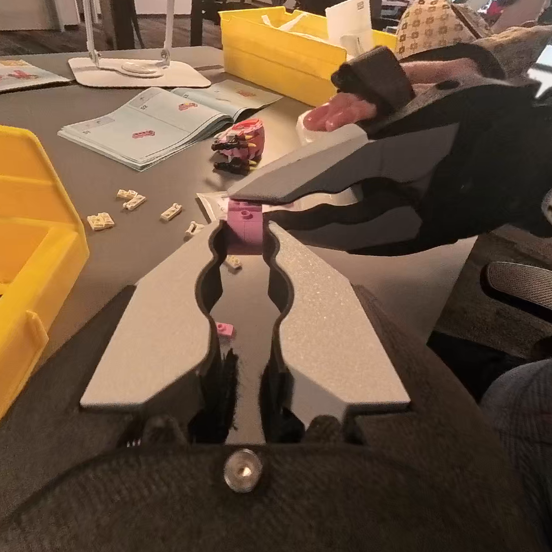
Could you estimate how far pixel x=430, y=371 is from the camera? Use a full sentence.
From the viewpoint of this photo, pixel x=430, y=371 is 3.0 in away.
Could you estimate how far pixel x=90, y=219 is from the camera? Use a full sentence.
From the viewpoint of this photo, pixel x=90, y=219 is 9.7 in away.
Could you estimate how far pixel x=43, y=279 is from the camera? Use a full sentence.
From the viewpoint of this photo, pixel x=43, y=279 is 5.7 in away.
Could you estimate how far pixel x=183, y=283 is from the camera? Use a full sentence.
From the viewpoint of this photo, pixel x=183, y=283 is 3.7 in away.
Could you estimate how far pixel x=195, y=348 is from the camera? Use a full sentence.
From the viewpoint of this photo, pixel x=195, y=348 is 2.9 in away.
